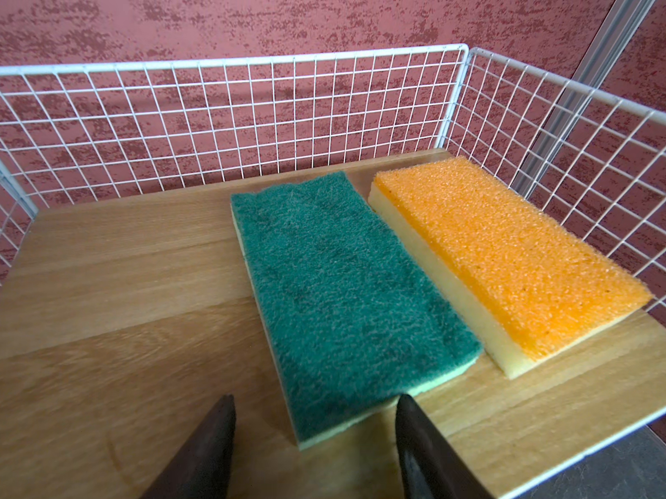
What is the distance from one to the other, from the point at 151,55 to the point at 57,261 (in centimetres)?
19.5

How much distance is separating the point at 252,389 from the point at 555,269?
137mm

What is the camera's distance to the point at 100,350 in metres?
0.109

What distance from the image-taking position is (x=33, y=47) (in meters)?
0.205

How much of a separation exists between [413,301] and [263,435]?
7.0 centimetres

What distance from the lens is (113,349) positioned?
0.109 m

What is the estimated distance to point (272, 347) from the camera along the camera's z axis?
97mm

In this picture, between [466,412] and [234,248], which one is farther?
[234,248]

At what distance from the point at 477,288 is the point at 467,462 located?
0.193 feet

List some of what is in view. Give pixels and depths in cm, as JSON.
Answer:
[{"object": "orange sponge", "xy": [501, 256], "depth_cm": 13.6}, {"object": "dark green sponge", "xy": [334, 287], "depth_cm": 11.5}, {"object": "shelf", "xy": [97, 278], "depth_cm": 13.1}]

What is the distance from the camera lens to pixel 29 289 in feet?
0.405

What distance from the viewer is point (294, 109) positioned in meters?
0.323

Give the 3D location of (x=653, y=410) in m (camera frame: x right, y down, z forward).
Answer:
(0.121, 0.057, 0.116)

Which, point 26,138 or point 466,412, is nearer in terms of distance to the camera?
point 466,412

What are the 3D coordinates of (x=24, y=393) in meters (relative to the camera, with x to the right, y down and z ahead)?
(-0.111, 0.049, 0.095)

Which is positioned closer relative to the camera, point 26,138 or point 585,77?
point 26,138

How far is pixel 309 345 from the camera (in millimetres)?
98

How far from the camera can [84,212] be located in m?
0.161
